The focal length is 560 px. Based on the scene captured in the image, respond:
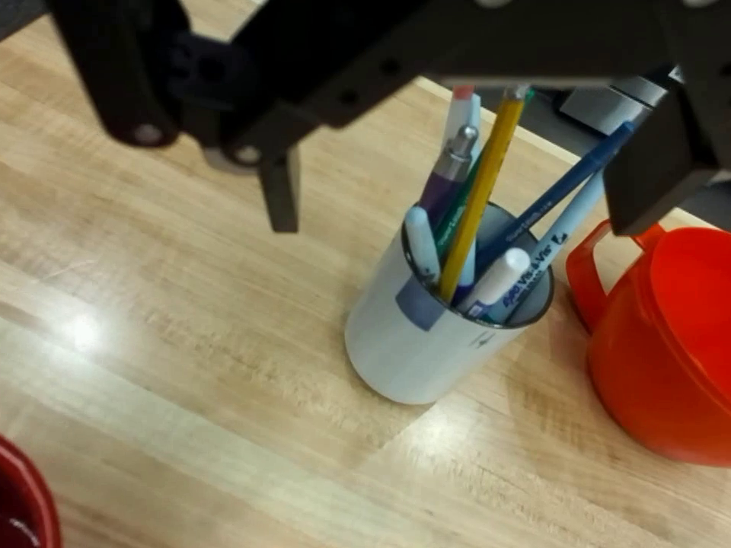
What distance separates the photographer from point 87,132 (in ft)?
1.20

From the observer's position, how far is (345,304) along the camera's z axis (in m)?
0.36

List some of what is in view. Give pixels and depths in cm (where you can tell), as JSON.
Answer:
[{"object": "yellow pencil", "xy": [483, 189]}, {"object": "white-capped marker", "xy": [505, 271], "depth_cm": 23.6}, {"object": "blue pen", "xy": [558, 193]}]

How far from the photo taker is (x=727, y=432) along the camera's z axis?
1.023 feet

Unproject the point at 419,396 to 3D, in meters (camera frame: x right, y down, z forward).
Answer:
(0.030, 0.069, 0.314)

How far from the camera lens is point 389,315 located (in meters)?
0.29

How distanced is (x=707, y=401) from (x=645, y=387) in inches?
1.43

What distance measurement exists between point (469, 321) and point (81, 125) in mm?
289

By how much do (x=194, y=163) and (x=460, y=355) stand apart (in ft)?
0.75

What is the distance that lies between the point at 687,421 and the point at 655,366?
34mm

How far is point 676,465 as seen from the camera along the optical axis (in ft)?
1.23

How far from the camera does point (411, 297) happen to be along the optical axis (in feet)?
0.89

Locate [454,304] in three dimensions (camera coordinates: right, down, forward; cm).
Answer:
(4.2, 1.5, 26.7)

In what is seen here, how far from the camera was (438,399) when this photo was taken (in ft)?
1.14

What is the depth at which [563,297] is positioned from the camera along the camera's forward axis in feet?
1.45
